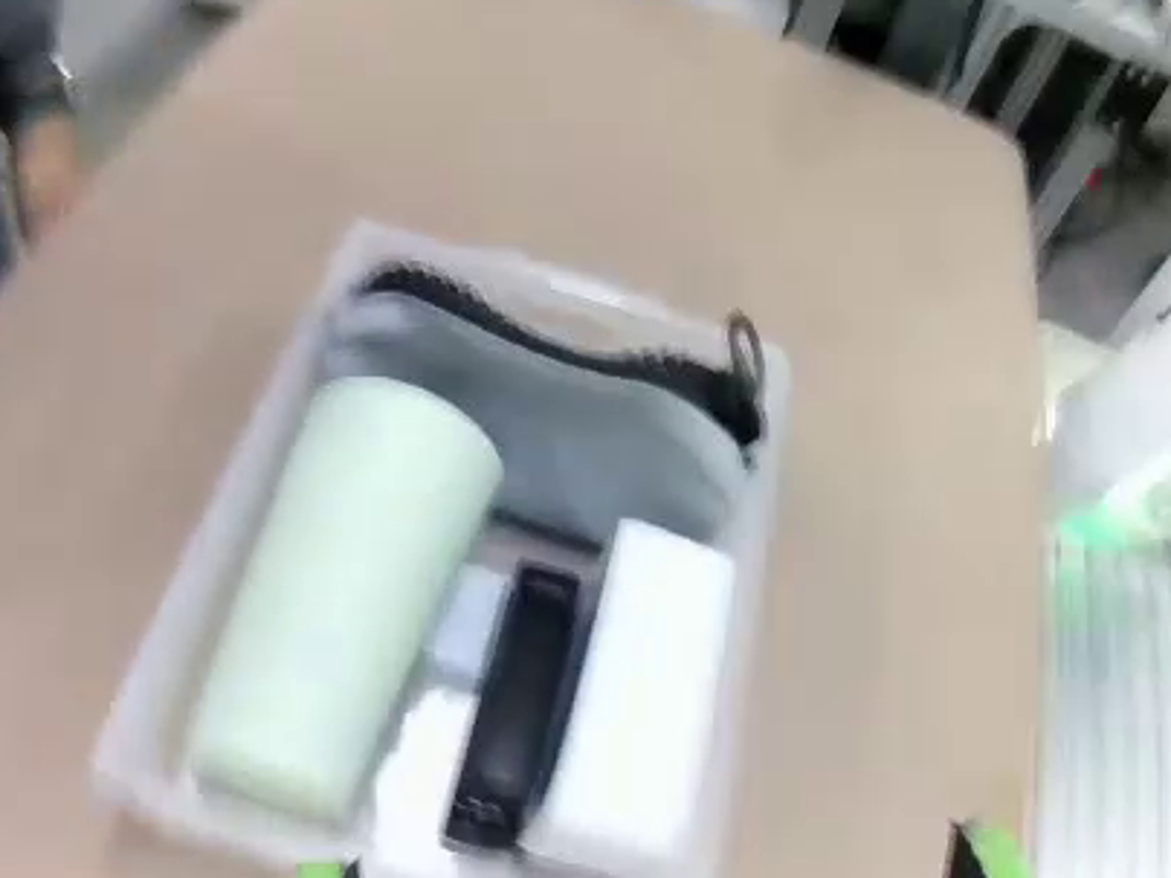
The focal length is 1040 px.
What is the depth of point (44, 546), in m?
0.43
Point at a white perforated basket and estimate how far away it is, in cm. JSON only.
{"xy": [207, 624], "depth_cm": 36.7}
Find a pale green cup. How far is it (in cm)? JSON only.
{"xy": [340, 589], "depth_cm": 36.2}
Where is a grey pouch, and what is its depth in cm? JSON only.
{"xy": [575, 441], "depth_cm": 42.4}
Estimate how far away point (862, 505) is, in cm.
55.1
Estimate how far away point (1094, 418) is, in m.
0.78
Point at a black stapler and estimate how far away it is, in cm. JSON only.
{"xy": [517, 702], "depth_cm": 41.3}
